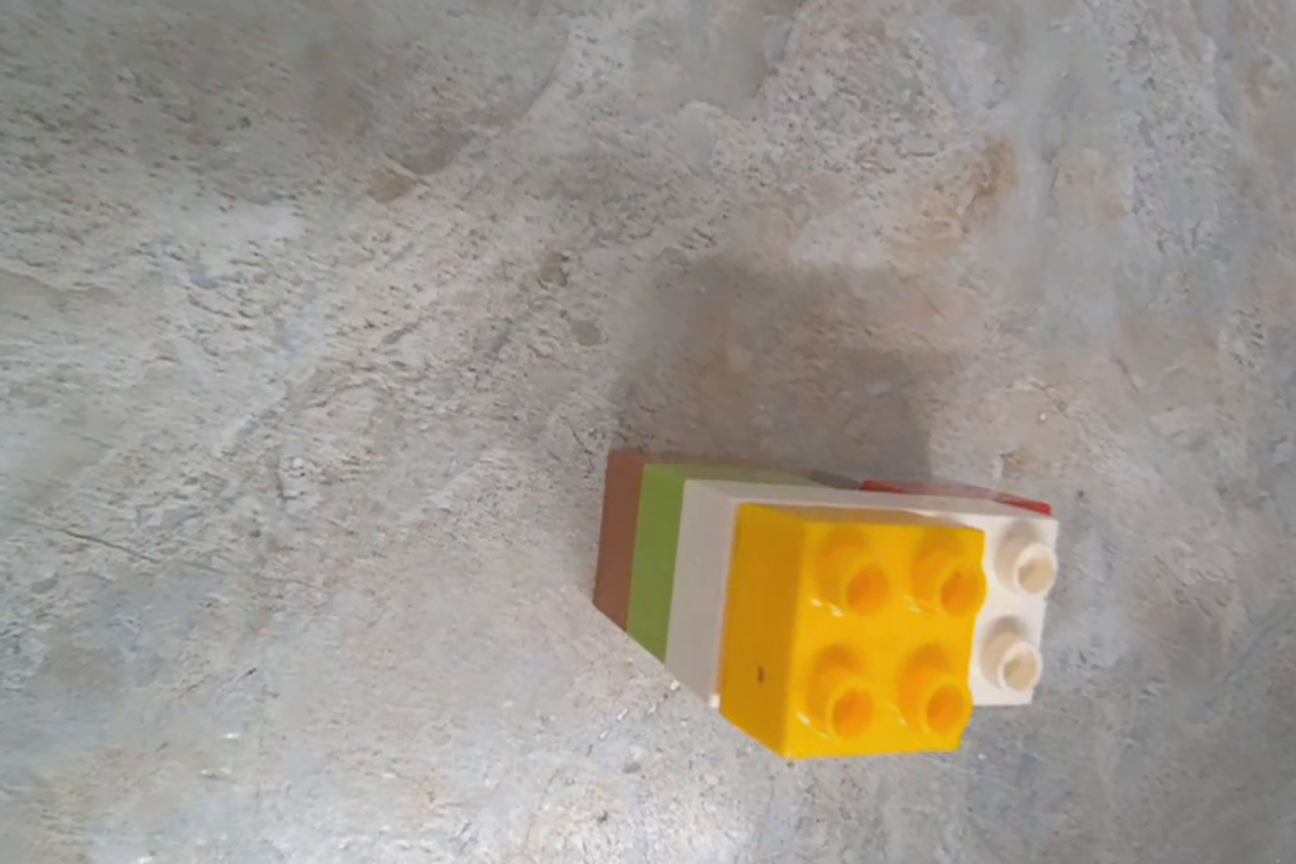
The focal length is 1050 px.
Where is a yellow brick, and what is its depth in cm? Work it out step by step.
Pixel: (853, 597)
Edges: (724, 625), (970, 648)
Span in the image = sqrt((970 - 724)^2 + (648 - 625)^2) = 247 px
Physical span ≈ 3.5 cm
Depth = focal length * physical span / span in the image = 1050 * 3.5 / 247 = 14.9 cm
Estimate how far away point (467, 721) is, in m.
0.208
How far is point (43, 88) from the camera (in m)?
0.168
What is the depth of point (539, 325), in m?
0.201
